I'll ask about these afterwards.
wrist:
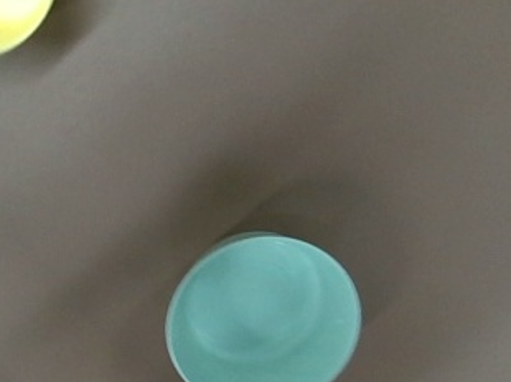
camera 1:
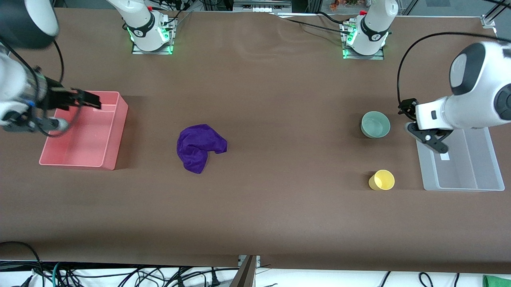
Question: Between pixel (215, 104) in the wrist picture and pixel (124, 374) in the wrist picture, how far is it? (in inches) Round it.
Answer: 8 inches

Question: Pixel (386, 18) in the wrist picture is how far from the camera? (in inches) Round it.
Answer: 16 inches

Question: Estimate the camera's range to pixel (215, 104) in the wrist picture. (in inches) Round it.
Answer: 15 inches

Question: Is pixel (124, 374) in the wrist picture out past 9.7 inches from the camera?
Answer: yep

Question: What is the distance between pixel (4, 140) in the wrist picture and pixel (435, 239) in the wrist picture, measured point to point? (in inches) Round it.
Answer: 11 inches

